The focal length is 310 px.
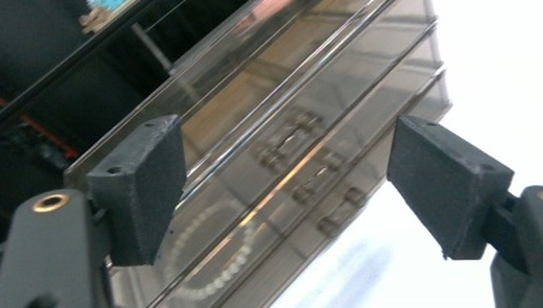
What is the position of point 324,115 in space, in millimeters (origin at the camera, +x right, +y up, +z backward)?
(27, 20, -156)

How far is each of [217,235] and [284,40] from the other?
166mm

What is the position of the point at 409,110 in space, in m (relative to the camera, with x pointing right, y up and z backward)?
(0.088, 0.027, -0.195)

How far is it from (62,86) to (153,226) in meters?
1.677

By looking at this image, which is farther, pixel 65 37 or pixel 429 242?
pixel 65 37

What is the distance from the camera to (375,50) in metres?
0.161

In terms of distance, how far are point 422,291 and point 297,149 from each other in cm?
9.9

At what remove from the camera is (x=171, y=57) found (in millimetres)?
1503

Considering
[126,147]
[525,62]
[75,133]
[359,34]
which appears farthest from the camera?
[75,133]

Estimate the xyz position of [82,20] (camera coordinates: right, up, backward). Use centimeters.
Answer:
(-62.3, 44.2, -100.9)

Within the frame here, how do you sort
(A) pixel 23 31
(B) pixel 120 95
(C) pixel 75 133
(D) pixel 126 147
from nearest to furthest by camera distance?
(D) pixel 126 147 < (A) pixel 23 31 < (B) pixel 120 95 < (C) pixel 75 133

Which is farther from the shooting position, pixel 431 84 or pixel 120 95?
pixel 120 95

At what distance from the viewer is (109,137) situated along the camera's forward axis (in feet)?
0.721

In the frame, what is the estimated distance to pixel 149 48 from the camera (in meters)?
1.416

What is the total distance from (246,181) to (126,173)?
7.8cm

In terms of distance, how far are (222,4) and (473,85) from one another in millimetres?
1550

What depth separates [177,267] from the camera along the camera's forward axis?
0.143 meters

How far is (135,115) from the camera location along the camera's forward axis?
0.223 metres

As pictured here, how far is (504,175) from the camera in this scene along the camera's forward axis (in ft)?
0.240

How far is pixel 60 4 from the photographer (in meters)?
1.159

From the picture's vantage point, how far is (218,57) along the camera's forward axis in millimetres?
238

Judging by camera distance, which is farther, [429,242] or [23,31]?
[23,31]

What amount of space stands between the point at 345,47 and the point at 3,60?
1.715 meters
